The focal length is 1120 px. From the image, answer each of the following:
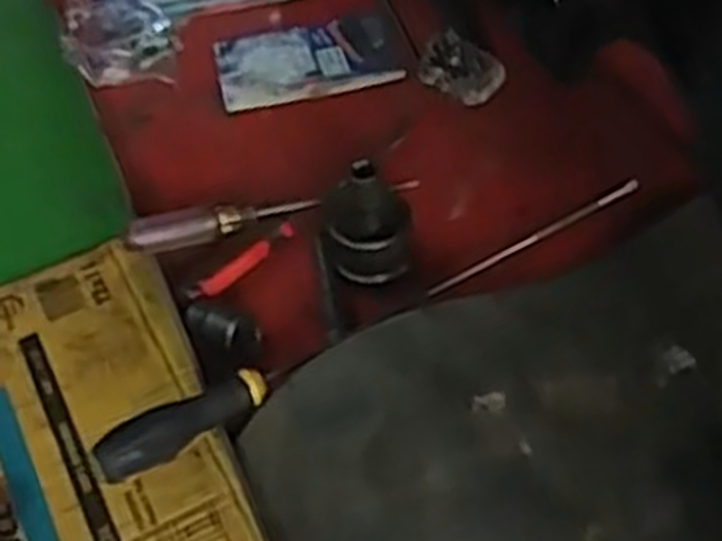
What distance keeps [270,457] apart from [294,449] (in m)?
0.017

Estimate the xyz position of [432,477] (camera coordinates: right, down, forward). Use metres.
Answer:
(0.036, 0.103, 0.559)

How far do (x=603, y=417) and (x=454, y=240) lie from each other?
6.89 inches

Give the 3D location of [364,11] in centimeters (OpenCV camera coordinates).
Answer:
(0.3, -21.9, 94.1)

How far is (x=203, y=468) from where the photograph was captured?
2.583 ft

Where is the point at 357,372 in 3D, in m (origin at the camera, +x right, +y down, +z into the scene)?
(-0.002, 0.054, 0.597)

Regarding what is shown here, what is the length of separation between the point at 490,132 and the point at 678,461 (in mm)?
289

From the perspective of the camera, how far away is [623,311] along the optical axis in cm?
66.1

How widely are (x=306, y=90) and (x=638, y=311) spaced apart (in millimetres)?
336

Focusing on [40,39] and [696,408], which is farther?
[40,39]

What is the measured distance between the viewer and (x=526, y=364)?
621mm

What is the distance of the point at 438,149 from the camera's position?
2.585 feet

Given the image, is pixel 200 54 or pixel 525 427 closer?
pixel 525 427

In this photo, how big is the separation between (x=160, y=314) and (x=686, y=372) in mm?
435

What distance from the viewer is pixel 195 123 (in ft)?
2.824

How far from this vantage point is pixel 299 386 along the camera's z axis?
60.6 cm

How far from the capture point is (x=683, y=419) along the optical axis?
612 mm

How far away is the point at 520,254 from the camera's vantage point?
70.8 centimetres

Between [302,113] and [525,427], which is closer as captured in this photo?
[525,427]

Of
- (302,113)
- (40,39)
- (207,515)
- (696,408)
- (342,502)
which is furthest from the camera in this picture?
(40,39)

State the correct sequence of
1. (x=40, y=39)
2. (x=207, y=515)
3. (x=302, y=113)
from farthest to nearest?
(x=40, y=39), (x=302, y=113), (x=207, y=515)

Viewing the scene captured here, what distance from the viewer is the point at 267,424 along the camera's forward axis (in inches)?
23.91

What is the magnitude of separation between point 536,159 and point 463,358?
0.647 feet
